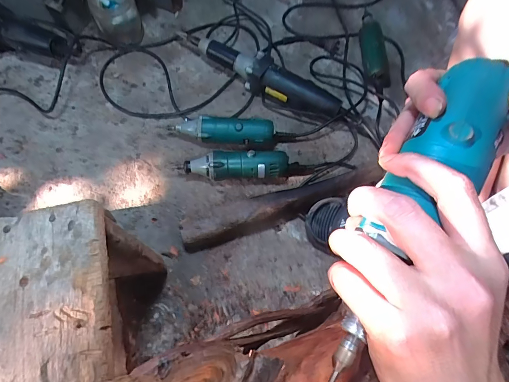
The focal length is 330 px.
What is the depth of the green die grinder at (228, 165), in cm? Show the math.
Endpoints: (182, 165), (289, 164)
True span ≈ 20.4 cm
Apparent span = √((289 − 182)² + (165 − 164)²) = 107 px
Distance = focal length × true span / apparent span = 330 × 20.4 / 107 = 62.9 cm
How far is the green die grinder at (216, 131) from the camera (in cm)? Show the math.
Endpoints: (169, 127), (275, 132)
True span ≈ 21.0 cm
Apparent span = √((275 − 169)² + (132 − 127)²) = 106 px
Distance = focal length × true span / apparent span = 330 × 21.0 / 106 = 65.4 cm
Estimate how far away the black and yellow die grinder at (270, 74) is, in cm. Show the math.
Endpoints: (184, 33), (322, 114)
True span ≈ 34.3 cm
Apparent span = √((322 − 184)² + (114 − 33)²) = 160 px
Distance = focal length × true span / apparent span = 330 × 34.3 / 160 = 70.7 cm
